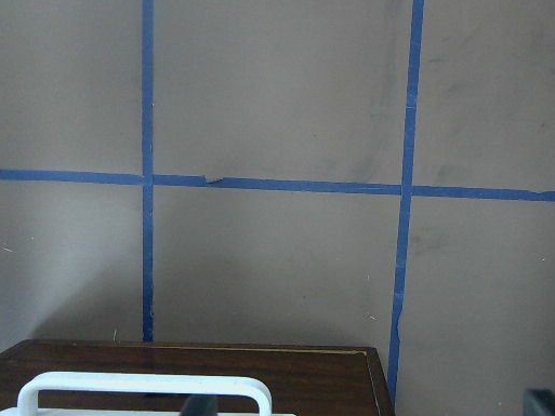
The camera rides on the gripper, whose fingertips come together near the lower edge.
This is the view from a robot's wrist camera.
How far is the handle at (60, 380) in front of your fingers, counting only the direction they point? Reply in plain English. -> In the pointing direction, the distance still to close between the jaws and the handle at (60, 380) is 0.167 meters.
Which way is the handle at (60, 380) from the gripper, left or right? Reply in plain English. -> In this image, the handle at (60, 380) sits on the gripper's left.
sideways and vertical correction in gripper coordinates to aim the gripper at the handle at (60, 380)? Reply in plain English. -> In the gripper frame, pointing the fingers straight at the handle at (60, 380) calls for a shift of 0.192 meters left and 0.065 meters down.
